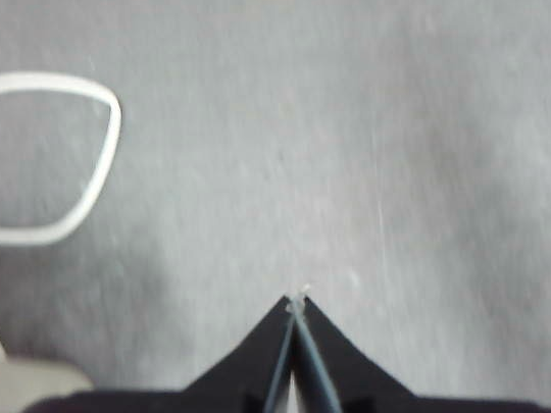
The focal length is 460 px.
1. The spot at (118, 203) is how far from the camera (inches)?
17.4 inches
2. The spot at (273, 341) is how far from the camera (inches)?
3.9 inches
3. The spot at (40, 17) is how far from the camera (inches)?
20.9 inches
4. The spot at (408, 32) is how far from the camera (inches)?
19.3 inches
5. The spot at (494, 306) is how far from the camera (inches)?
15.0 inches
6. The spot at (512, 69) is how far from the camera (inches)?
18.2 inches
